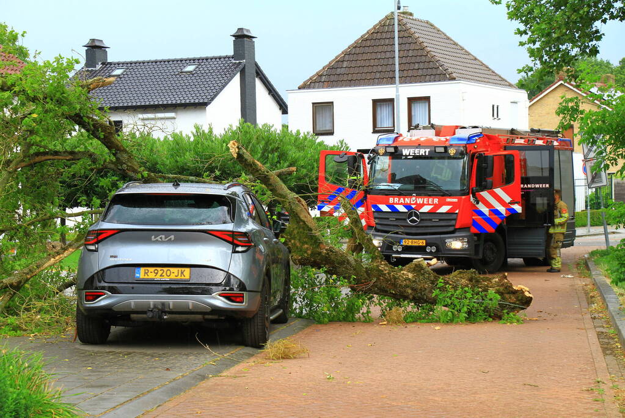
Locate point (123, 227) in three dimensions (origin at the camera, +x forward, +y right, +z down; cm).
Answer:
(877, -189, 19)

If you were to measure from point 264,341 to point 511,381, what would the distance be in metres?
2.79

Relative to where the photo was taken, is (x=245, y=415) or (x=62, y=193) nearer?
(x=245, y=415)

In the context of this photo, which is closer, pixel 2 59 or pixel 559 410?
pixel 559 410

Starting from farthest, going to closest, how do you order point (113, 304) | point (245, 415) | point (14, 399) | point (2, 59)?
point (2, 59) > point (113, 304) > point (245, 415) > point (14, 399)

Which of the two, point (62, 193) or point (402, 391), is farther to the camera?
point (62, 193)

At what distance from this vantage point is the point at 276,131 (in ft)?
92.7

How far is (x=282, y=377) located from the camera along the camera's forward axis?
7656 mm

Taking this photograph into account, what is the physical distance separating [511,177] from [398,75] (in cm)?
2116

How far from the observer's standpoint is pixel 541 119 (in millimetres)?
65312

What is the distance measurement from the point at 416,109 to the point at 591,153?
66.3ft

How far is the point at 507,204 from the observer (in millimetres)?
18219

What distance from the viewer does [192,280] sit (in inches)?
339

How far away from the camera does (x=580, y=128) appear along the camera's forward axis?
1338 centimetres

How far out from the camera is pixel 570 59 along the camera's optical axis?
76.3ft

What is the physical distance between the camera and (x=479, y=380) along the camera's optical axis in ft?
24.9

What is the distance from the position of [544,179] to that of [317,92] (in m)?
24.5

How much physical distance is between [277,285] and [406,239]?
802cm

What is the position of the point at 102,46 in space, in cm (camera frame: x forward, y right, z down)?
(5100, -1222, -945)

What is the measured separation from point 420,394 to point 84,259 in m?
3.83

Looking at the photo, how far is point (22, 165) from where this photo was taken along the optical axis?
10609 millimetres

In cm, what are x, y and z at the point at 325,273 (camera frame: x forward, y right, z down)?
(1148, 18, 84)

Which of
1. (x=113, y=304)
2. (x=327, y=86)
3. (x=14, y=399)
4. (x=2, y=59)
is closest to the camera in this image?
(x=14, y=399)
